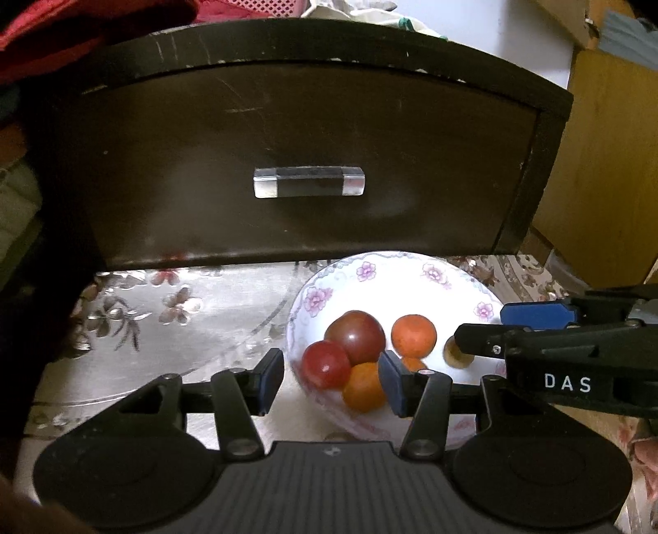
What does the red tomato at pixel (325, 362) measure across?
(A) 59 mm
(B) 29 mm
B
In terms of distance to the camera, which is greater: the white floral plate at pixel (394, 284) or the red tomato at pixel (325, 362)?
(A) the red tomato
(B) the white floral plate
B
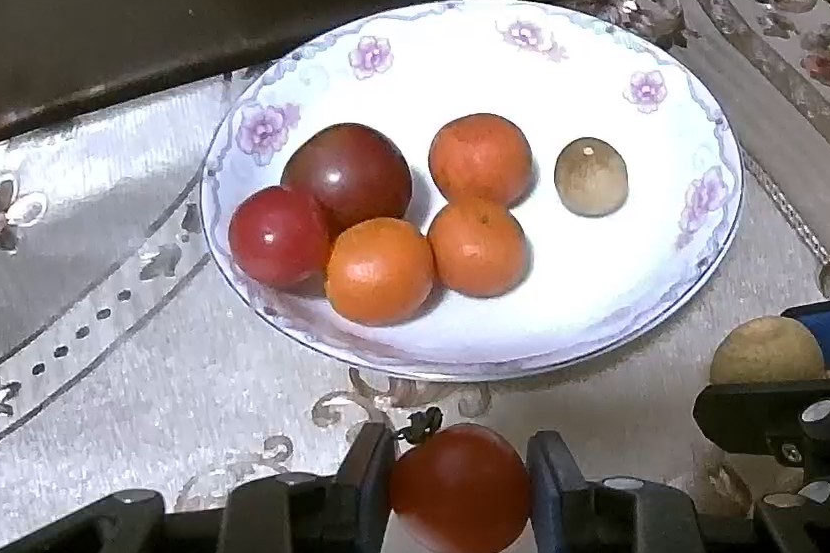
What does the small red tomato at pixel (460, 492) measure across?
26 mm.
In terms of distance to the camera, which is greater: the tan round fruit at pixel (766, 347) or the small red tomato at pixel (460, 492)?
(A) the small red tomato
(B) the tan round fruit
B
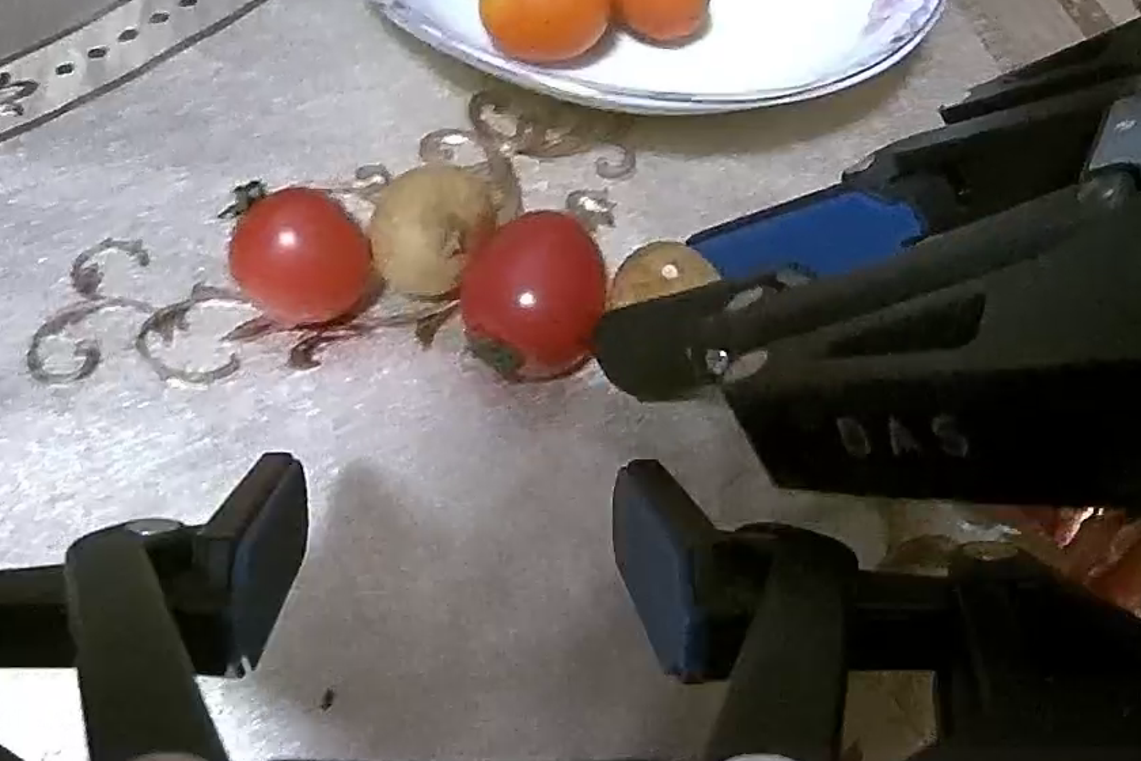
What does the small red round tomato at pixel (531, 291) measure across?
(A) 29 mm
(B) 54 mm
(C) 16 mm
(D) 100 mm
A
